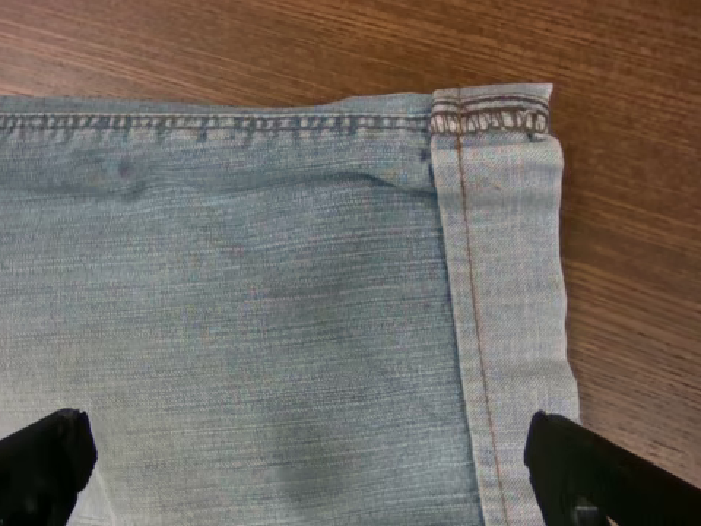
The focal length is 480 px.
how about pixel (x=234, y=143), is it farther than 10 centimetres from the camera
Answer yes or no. yes
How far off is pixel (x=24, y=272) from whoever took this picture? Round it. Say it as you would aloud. sixteen centimetres
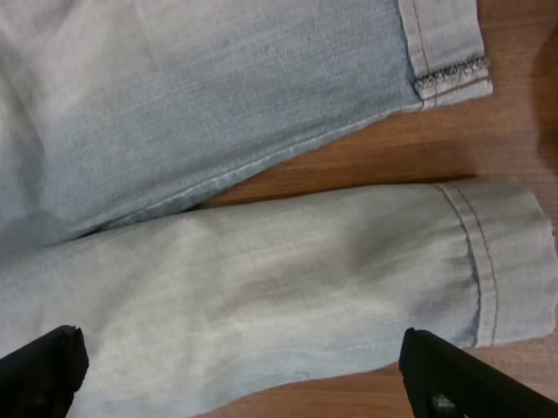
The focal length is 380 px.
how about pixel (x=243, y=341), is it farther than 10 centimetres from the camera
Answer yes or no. yes
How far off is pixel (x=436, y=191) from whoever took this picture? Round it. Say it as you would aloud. nineteen centimetres
